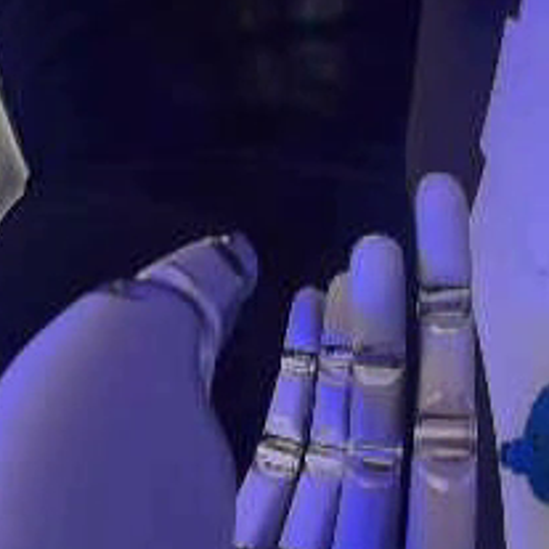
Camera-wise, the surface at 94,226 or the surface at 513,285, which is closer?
the surface at 513,285
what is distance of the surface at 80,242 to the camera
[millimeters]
1041mm
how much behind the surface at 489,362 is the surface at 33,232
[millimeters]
810mm
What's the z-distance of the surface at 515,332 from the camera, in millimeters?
253mm
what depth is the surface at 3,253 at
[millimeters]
1066mm
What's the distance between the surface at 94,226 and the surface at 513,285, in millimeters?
1129mm
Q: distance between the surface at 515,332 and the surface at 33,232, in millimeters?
1369mm
